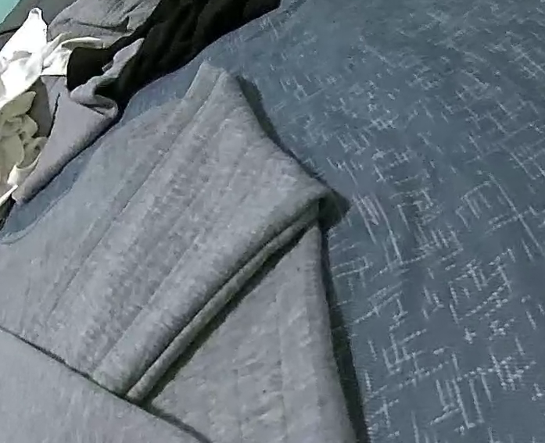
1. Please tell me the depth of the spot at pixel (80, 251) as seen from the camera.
333 millimetres
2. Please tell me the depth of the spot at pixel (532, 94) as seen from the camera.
200 millimetres
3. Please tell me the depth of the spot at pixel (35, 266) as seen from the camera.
388 millimetres
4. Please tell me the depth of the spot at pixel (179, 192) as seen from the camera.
285 millimetres
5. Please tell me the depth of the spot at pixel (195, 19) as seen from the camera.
504 millimetres
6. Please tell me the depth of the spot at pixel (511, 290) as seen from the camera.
151 millimetres
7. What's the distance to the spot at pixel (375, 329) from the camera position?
177 millimetres
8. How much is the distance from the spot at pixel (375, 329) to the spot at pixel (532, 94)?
137 millimetres
